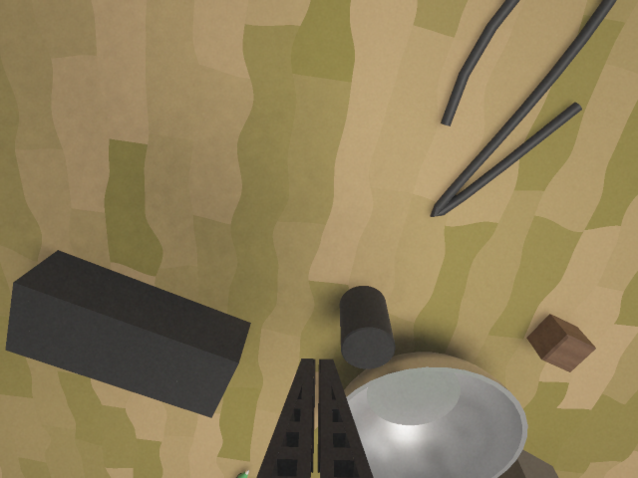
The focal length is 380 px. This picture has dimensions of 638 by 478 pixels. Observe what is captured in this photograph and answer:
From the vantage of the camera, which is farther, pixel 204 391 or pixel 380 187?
pixel 204 391

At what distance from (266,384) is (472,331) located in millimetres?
148

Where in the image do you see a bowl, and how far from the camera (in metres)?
[436, 418], 0.280 metres

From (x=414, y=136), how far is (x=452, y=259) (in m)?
0.077

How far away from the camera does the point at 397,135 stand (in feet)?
0.644

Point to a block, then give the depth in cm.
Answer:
(125, 333), 21.3 cm

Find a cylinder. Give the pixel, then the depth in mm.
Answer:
[365, 328], 200 mm

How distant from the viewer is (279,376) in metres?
0.273

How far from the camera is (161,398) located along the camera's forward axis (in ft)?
0.770

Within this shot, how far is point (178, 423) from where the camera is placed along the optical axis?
0.298m

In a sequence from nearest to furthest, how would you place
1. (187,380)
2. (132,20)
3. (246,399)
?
(132,20) < (187,380) < (246,399)

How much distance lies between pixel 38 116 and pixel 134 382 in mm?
157

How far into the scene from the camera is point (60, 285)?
0.211 metres

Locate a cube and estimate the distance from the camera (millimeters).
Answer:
[560, 343], 225 millimeters

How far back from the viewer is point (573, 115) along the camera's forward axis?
0.184 metres

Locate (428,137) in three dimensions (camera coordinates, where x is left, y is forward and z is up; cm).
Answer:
(-5.6, 19.6, 5.2)

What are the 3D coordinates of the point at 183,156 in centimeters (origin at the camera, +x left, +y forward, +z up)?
(7.2, 20.5, 4.4)

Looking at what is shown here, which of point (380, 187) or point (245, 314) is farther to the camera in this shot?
point (245, 314)

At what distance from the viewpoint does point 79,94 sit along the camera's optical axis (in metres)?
0.192

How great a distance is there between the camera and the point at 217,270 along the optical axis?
0.772ft

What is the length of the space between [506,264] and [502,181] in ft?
0.172
